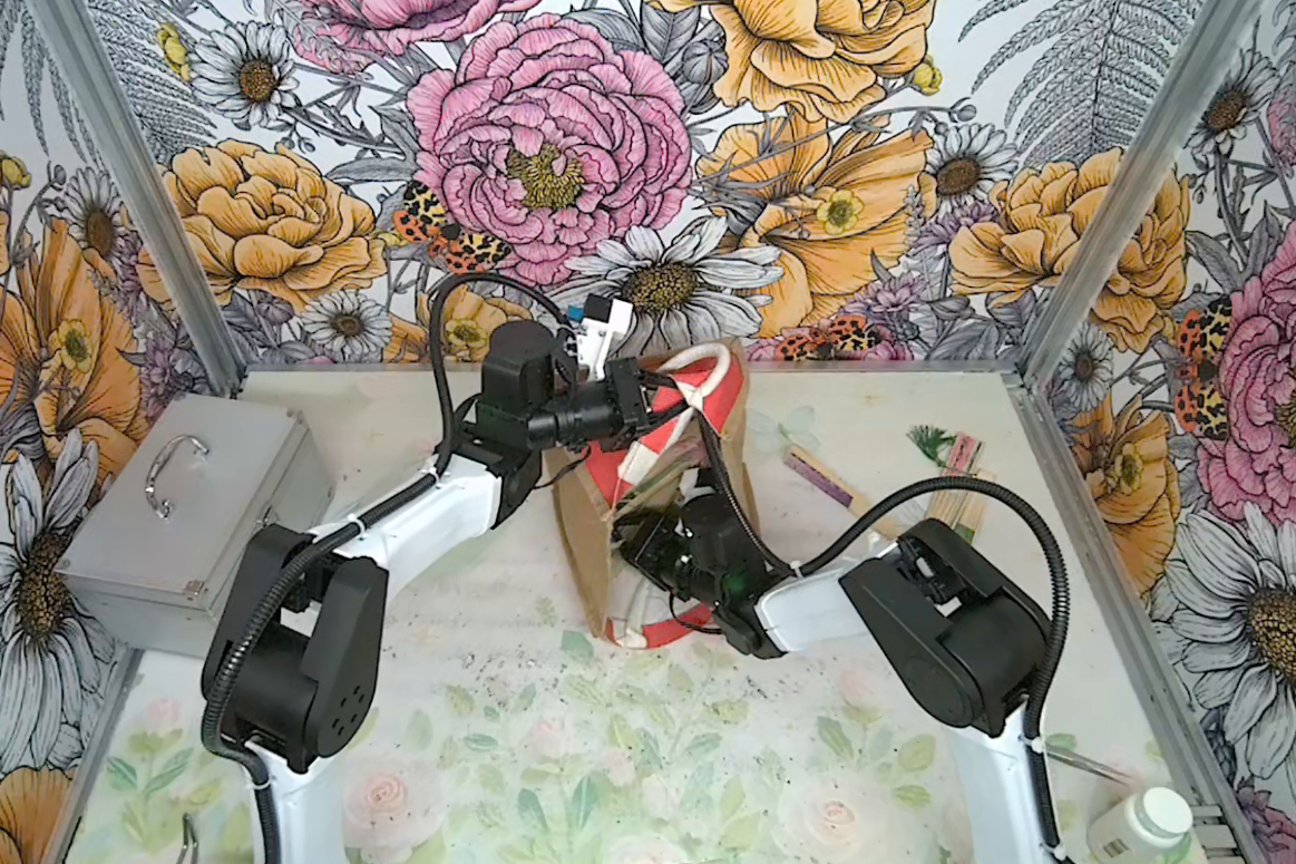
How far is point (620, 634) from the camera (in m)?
0.95
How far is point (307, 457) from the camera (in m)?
1.00
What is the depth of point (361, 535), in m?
0.57
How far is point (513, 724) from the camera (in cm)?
90.2
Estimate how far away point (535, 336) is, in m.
0.73
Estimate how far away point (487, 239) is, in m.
1.11
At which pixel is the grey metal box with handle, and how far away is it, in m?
(224, 465), 0.925 m
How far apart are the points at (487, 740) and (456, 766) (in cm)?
4.0
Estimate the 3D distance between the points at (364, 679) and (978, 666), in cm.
40.2
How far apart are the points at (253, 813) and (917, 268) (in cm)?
100.6
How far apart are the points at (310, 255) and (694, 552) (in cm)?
66.2
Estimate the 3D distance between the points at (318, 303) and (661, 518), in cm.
60.3
